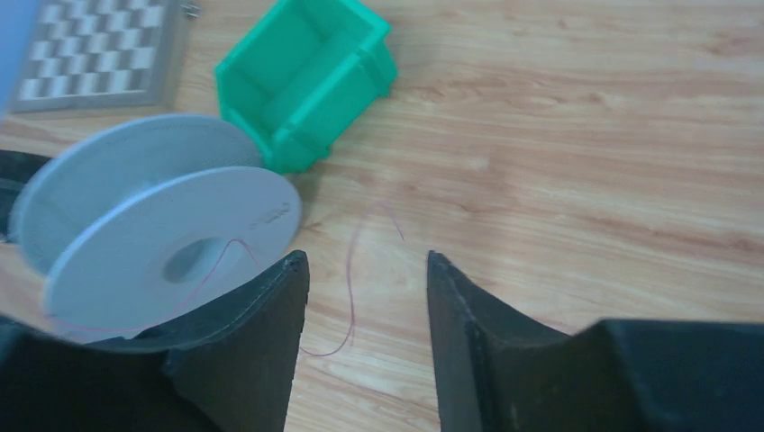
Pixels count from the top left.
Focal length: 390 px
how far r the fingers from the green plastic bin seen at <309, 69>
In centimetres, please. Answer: I estimate 35.4 cm.
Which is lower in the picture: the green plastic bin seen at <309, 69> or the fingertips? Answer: In the picture, the fingertips appear lower than the green plastic bin seen at <309, 69>.
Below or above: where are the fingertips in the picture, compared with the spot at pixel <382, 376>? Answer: The fingertips appear above the spot at pixel <382, 376> in the picture.
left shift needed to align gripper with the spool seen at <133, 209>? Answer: yes
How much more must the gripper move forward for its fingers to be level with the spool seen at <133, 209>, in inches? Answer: That'd be 2.7 in.
